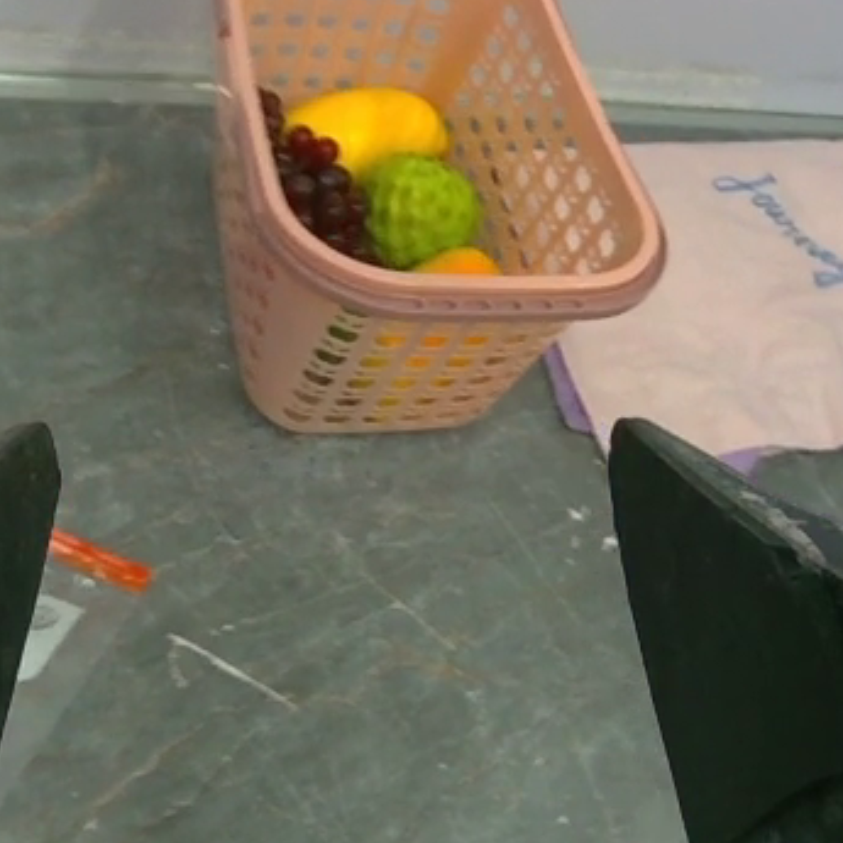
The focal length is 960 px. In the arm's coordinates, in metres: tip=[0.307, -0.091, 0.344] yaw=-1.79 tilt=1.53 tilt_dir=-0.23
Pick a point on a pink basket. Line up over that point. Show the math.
Pink basket: at (401, 353)
Going straight down, the gripper lands at: (141, 816)
Gap right in the picture: about 0.091 m
Gap up in the picture: about 0.182 m
Picture right, in the arm's axes = (cos(yaw), sin(yaw)) = (cos(-1.79), sin(-1.79)) = (-0.217, -0.976)
Picture up, in the arm's axes = (-sin(yaw), cos(yaw)) = (0.976, -0.217)
Move = gap right * picture right + gap up * picture up = 0.091 * (-0.217, -0.976) + 0.182 * (0.976, -0.217) = (0.158, -0.128) m
New position = tip + move = (0.307, -0.091) + (0.158, -0.128) = (0.465, -0.219) m
Length of the move = sqrt(0.158^2 + (-0.128)^2) = 0.203 m
Lined up already (within 0.02 m)? 0.203 >= 0.02, so no
